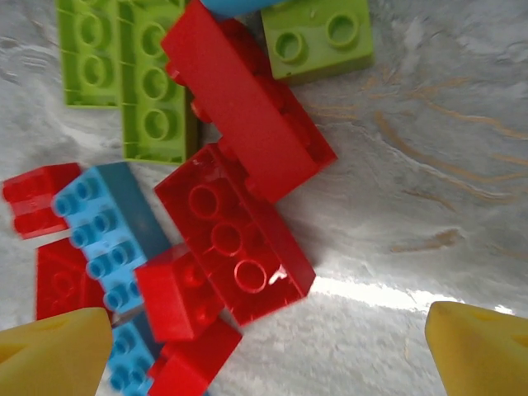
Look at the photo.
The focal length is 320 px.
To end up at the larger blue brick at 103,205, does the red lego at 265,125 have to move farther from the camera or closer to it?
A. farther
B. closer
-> A.
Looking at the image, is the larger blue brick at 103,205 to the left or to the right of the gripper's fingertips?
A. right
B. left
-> B.
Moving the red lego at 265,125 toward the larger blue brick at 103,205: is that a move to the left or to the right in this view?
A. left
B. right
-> A.
